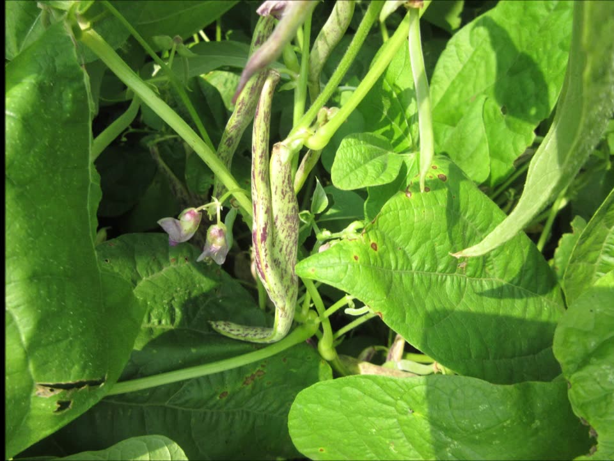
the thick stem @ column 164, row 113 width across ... 5 mm
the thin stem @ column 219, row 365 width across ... 4 mm
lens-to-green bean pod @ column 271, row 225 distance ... 308 mm
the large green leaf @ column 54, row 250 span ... 137 mm
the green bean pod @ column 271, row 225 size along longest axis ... 100 mm
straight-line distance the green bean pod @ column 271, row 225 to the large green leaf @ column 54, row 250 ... 77 mm
